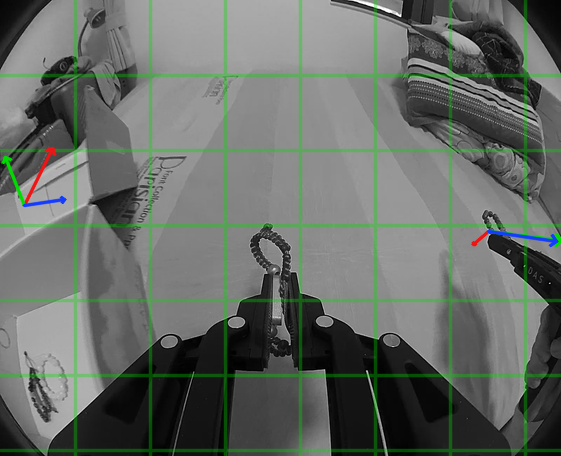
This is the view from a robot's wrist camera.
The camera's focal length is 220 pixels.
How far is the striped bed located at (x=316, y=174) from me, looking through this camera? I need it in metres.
0.375
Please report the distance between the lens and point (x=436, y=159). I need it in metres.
0.488
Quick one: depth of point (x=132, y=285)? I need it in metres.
0.187
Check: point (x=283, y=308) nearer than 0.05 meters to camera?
no
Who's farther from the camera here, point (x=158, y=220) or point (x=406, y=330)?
point (x=158, y=220)
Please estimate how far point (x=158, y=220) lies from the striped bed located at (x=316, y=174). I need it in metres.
0.276
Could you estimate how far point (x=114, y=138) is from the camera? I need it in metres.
0.212
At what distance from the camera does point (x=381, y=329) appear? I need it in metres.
0.206
